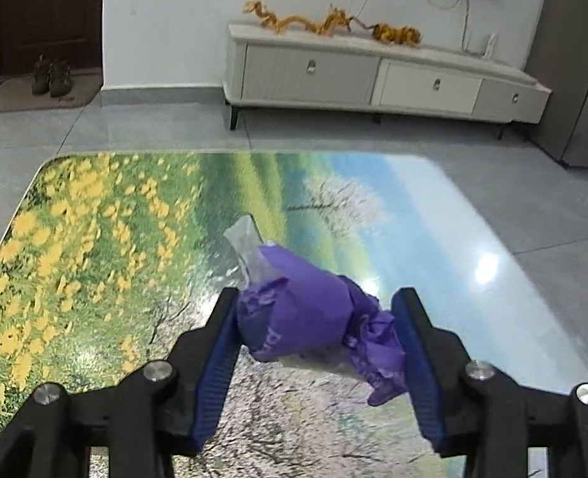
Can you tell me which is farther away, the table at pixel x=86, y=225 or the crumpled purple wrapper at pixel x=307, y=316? The table
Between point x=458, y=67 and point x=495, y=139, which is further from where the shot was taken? Point x=495, y=139
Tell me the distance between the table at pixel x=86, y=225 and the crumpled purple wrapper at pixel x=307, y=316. 36 cm
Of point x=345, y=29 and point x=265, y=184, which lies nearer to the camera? Point x=265, y=184
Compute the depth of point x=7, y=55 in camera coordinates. 177 cm
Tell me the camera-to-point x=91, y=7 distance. 175 cm
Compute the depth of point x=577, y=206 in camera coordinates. 153 cm
